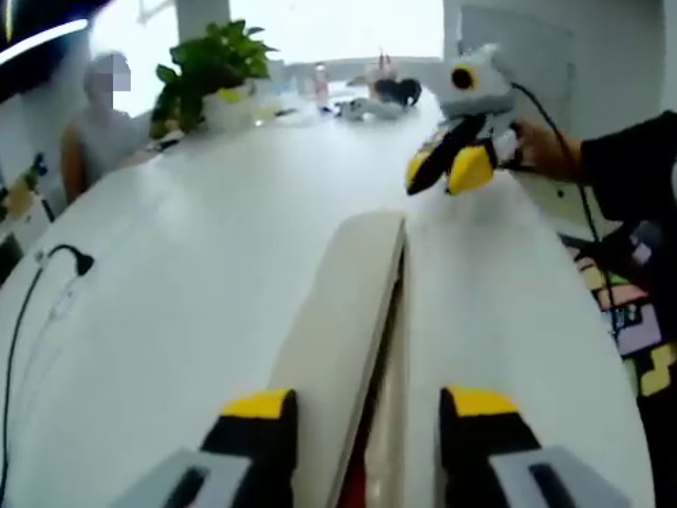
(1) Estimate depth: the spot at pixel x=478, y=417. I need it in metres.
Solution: Close to 0.077 m.
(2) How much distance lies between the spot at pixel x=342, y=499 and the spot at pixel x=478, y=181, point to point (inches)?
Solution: About 9.1 in.
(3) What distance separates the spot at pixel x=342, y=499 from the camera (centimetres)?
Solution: 9.8 cm or so.
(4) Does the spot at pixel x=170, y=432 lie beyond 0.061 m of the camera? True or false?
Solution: True.
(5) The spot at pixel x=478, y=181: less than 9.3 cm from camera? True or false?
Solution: False.
